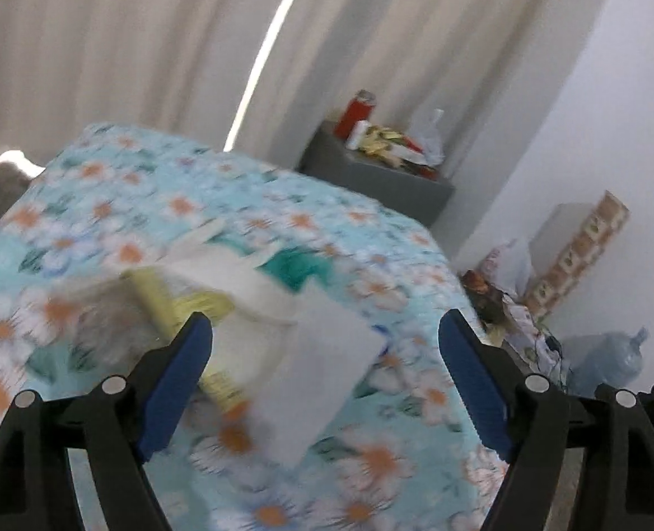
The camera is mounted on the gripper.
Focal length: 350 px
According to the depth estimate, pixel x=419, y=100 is 136.7 cm from the camera.
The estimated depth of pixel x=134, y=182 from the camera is 36.4 cm.
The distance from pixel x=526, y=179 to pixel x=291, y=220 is 130.3 cm.
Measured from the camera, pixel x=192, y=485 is 17.9 cm away.
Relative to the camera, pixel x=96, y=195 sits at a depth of 31.7 cm.
